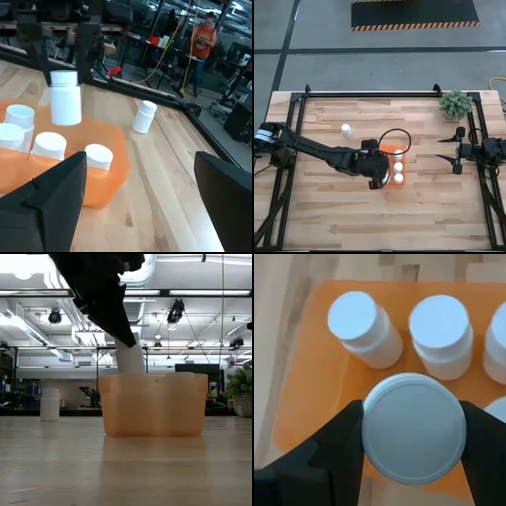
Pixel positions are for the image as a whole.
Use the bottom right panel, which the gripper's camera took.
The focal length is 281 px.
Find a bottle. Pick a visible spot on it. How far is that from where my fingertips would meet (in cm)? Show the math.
Where the fingertips would meet: pixel (411, 413), depth ≈ 11.0 cm
Bottle: pixel (414, 428), depth ≈ 10.5 cm
Ahead = object depth − fingertip depth = 10.5 − 11.0 = -0.5 cm
Right of the fingertips ≈ 0.1 cm
Down from the fingertips ≈ 0.5 cm
Total distance = √(ahead² + right² + down²) = √((-0.5)² + 0.1² + 0.5²) = 0.7 cm
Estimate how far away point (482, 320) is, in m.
0.249
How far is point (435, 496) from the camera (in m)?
0.220
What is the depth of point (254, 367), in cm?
31.1
